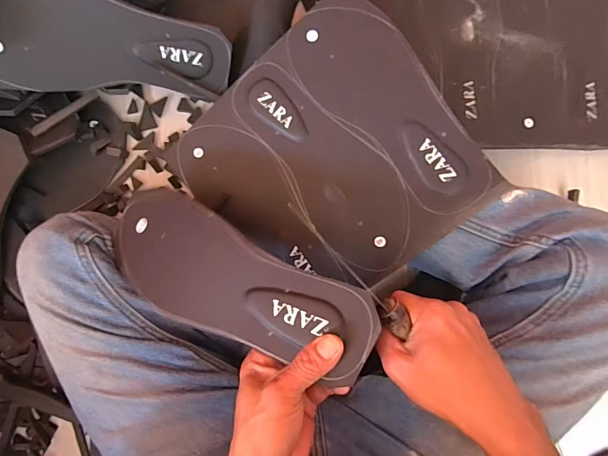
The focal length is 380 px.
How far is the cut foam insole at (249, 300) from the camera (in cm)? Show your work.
Endpoints: (120, 225), (368, 358)
Actual span ≈ 24.1 cm
Apparent span = sqrt((368 - 120)^2 + (358 - 225)^2) = 281 px
Depth = focal length * actual span / apparent span = 380 * 24.1 / 281 = 32.6 cm
